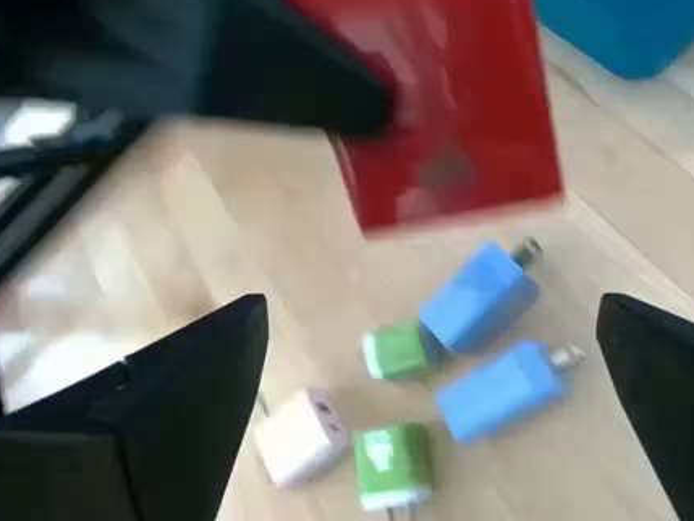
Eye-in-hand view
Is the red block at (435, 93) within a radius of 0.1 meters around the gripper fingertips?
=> yes
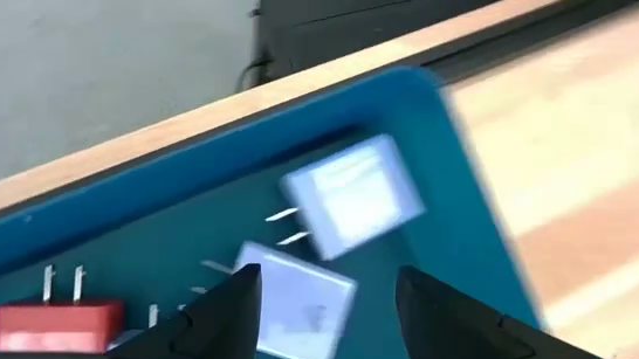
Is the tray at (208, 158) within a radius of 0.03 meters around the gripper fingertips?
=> no
